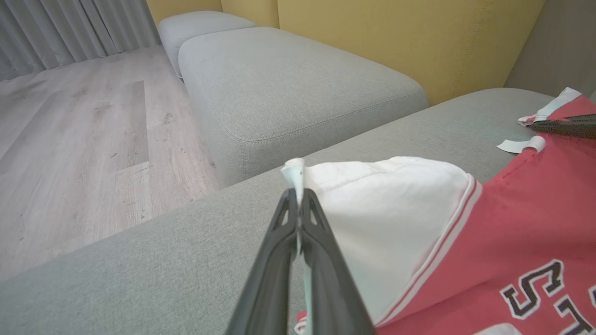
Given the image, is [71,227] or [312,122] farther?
[71,227]

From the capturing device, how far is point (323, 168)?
0.411ft

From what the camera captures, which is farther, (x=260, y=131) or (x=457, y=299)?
(x=260, y=131)

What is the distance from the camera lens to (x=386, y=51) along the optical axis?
0.740 meters

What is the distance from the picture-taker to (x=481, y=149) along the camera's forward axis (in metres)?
0.305

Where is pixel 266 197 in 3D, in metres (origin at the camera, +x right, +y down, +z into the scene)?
(-0.039, 0.024, 0.279)

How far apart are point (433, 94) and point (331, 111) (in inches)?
14.97

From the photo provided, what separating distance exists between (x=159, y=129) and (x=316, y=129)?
1.035 metres

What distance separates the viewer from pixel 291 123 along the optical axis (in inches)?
18.35

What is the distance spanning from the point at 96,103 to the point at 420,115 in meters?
1.923

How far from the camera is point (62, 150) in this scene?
1.069 m

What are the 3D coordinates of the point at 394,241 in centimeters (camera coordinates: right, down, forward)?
(5.3, 3.5, 12.4)

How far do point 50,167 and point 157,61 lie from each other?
62.68 inches

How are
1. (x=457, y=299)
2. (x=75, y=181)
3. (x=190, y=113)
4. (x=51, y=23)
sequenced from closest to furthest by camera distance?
(x=457, y=299)
(x=75, y=181)
(x=190, y=113)
(x=51, y=23)

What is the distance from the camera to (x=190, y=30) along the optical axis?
1.310 meters

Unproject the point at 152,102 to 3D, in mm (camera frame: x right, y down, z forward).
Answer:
(-925, -482, 1428)

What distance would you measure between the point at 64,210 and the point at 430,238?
1.120 meters

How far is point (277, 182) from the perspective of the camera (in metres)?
0.303

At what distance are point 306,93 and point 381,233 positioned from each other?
0.465 metres

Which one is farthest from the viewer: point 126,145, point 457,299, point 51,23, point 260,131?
point 51,23

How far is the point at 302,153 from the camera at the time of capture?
47.3cm

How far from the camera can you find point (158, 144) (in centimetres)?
105.8

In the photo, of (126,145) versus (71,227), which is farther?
(126,145)
